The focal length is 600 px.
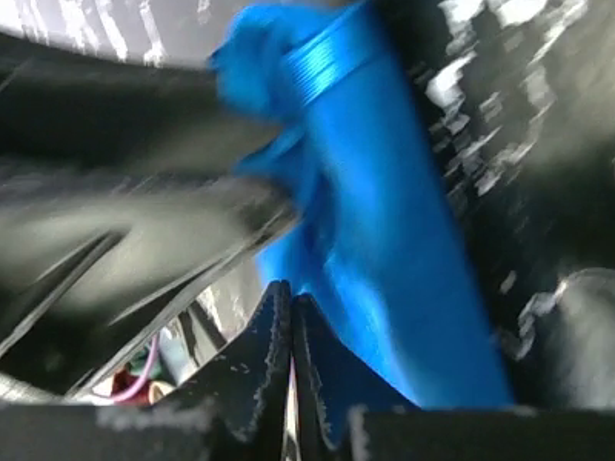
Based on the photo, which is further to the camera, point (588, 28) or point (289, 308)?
point (289, 308)

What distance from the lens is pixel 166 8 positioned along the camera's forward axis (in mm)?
213

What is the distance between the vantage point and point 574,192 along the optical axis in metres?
0.094

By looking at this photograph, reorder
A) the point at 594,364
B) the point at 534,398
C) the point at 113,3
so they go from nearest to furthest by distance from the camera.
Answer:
the point at 594,364 < the point at 534,398 < the point at 113,3

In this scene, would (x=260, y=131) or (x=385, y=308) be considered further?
(x=260, y=131)

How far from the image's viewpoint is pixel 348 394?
0.083 meters

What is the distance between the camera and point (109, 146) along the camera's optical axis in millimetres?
150

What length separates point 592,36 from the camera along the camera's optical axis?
0.261 ft

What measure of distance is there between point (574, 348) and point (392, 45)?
6.6 cm

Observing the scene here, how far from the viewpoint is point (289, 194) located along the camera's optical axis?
0.411 ft

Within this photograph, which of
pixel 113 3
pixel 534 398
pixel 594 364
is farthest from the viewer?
pixel 113 3

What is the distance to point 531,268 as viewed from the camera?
111mm

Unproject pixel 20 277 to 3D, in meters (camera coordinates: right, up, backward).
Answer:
(-0.064, -0.011, -0.134)

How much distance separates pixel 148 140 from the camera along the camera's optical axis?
0.488 ft

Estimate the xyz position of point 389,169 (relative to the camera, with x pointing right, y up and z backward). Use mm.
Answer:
(16, 12, -116)

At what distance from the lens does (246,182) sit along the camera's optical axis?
12.2 centimetres

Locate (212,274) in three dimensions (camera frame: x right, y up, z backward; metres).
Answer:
(-0.021, -0.010, -0.134)

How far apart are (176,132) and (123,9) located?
14.2 centimetres

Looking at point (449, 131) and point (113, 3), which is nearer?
point (449, 131)

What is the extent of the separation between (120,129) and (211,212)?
0.146 ft

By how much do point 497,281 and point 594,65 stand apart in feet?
0.169

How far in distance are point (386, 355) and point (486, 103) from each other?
57 mm

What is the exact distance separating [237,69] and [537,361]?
0.292ft
